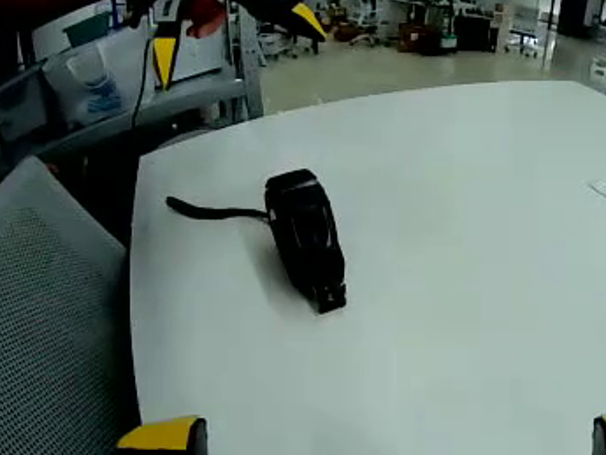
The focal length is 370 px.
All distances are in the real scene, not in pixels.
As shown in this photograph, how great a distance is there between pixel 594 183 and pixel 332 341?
16.81 inches

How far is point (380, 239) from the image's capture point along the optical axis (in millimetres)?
357

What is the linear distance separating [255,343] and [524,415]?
0.205 metres

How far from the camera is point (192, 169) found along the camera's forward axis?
1.751 ft

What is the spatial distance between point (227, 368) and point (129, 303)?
169 mm

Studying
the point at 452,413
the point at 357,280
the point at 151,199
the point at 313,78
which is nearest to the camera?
the point at 452,413

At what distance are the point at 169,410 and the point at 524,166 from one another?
510 mm

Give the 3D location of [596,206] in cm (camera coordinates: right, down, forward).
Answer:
(36.0, -3.2, 35.8)

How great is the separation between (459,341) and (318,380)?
109 millimetres

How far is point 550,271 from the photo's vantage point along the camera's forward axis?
11.38 inches

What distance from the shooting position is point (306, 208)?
28.1 centimetres

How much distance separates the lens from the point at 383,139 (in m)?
0.540

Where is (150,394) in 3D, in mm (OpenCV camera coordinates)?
(-126, 123, 253)

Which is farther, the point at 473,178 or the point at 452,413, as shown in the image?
the point at 473,178

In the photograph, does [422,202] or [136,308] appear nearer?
[136,308]

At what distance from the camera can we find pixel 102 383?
10.38 inches

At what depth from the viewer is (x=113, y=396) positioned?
0.263 metres

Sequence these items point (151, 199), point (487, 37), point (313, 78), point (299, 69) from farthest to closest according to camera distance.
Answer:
point (487, 37), point (299, 69), point (313, 78), point (151, 199)

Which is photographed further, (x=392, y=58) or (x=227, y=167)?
(x=392, y=58)

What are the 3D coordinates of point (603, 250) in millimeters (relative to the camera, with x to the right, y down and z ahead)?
(312, 21, 297)

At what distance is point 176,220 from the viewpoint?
1.421 feet

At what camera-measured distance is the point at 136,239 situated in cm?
41.5

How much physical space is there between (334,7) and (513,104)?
5031 mm
